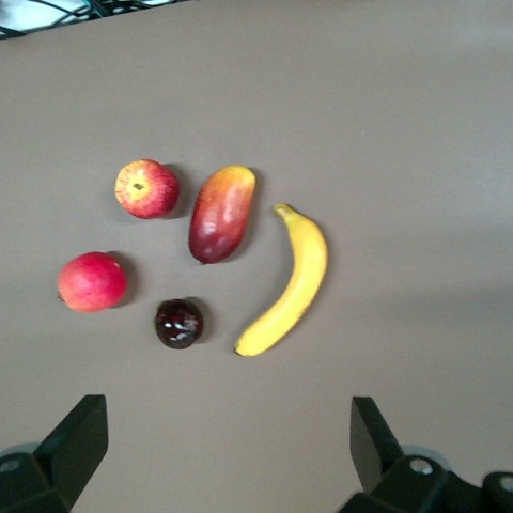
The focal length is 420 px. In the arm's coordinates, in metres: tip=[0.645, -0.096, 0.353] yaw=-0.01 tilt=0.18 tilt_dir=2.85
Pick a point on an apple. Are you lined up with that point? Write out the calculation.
Apple: pixel (145, 189)
Where the gripper would land: (293, 303)
Gap right in the image ≈ -0.163 m
Gap up in the image ≈ 0.133 m
Image right, in the arm's axes = (cos(yaw), sin(yaw)) = (cos(-0.01), sin(-0.01)) = (1.000, -0.010)
Image up, in the arm's axes = (-sin(yaw), cos(yaw)) = (0.010, 1.000)
Move = gap right · image right + gap up · image up = -0.163 · (1.000, -0.010) + 0.133 · (0.010, 1.000) = (-0.162, 0.135) m
New position = tip + move = (0.645, -0.096) + (-0.162, 0.135) = (0.483, 0.039) m
Distance to move = √((-0.162)² + 0.135²) = 0.211 m
Lined up (within 0.02 m)? 0.211 ≥ 0.02, so no
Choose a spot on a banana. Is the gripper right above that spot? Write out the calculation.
Banana: pixel (291, 283)
Where the gripper would land: (293, 303)
Gap right in the image ≈ -0.002 m
Gap up in the image ≈ 0.022 m
Image right, in the arm's axes = (cos(yaw), sin(yaw)) = (cos(-0.01), sin(-0.01)) = (1.000, -0.010)
Image up, in the arm's axes = (-sin(yaw), cos(yaw)) = (0.010, 1.000)
Move = gap right · image right + gap up · image up = -0.002 · (1.000, -0.010) + 0.022 · (0.010, 1.000) = (-0.002, 0.022) m
New position = tip + move = (0.645, -0.096) + (-0.002, 0.022) = (0.643, -0.074) m
Distance to move = √((-0.002)² + 0.022²) = 0.022 m
Lined up (within 0.02 m)? 0.022 ≥ 0.02, so no
